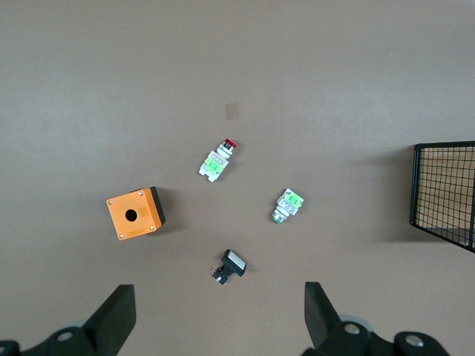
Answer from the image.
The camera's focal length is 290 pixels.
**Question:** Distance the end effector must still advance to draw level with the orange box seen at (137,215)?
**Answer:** Approximately 0.329 m

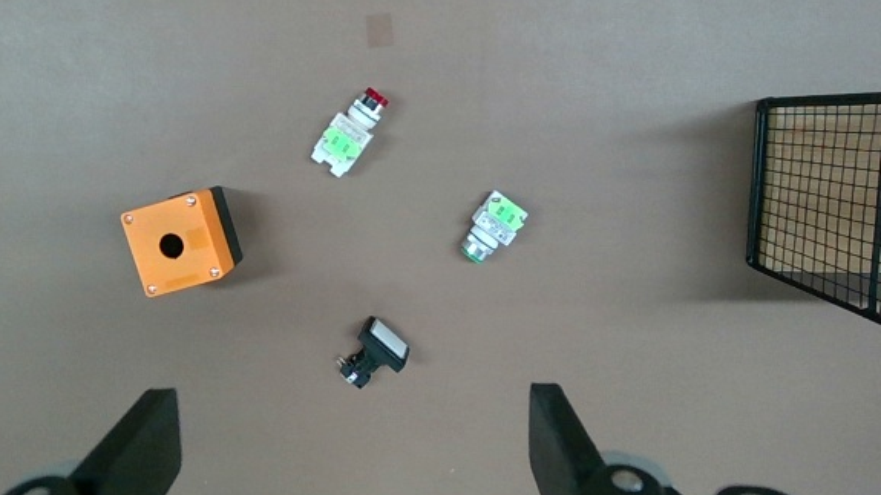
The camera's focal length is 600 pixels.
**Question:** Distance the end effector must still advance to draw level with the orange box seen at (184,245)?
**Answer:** Approximately 0.329 m

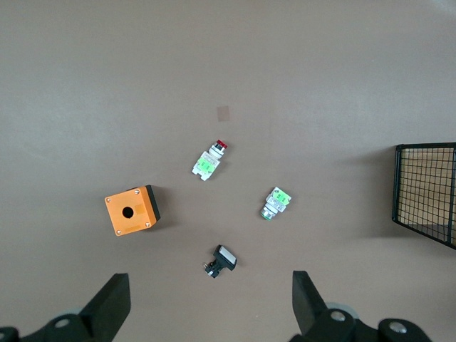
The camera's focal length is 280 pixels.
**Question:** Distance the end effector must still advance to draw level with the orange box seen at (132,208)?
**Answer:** Approximately 0.336 m

